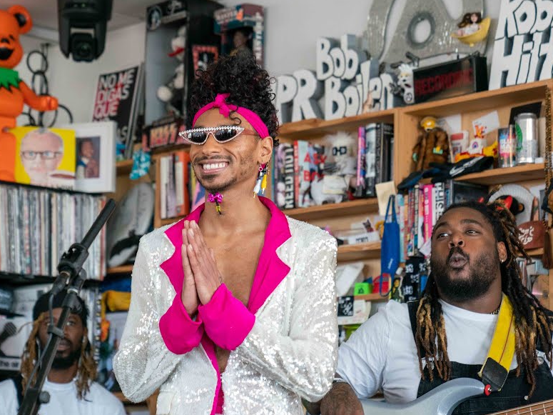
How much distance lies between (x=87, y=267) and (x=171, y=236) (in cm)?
294

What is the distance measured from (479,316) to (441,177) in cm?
97

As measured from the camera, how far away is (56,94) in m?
6.09

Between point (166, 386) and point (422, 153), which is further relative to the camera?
point (422, 153)

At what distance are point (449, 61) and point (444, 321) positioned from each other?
4.59ft

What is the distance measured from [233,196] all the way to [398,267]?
6.68ft

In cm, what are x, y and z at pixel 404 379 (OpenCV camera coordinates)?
(37, 50, 317)

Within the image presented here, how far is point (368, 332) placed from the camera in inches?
130

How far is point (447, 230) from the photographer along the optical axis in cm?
336

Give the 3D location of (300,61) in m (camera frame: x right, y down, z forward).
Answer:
(0.11, -0.66, 4.99)

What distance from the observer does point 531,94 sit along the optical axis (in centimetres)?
402

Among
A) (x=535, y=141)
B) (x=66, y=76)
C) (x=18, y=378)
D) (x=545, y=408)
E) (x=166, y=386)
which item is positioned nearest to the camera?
(x=166, y=386)

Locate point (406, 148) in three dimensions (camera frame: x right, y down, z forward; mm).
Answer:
(507, -229, 4283)

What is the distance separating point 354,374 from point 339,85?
1.71 meters

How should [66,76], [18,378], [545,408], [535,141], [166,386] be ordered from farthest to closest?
[66,76]
[18,378]
[535,141]
[545,408]
[166,386]

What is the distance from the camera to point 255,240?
2.23 metres

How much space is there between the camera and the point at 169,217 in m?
5.06

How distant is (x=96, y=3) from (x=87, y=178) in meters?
0.85

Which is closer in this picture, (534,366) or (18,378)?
(534,366)

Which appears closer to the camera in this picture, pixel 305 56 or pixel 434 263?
pixel 434 263

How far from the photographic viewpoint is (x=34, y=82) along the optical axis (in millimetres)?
6162

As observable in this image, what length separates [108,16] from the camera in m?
5.18

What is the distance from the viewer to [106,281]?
5.36m
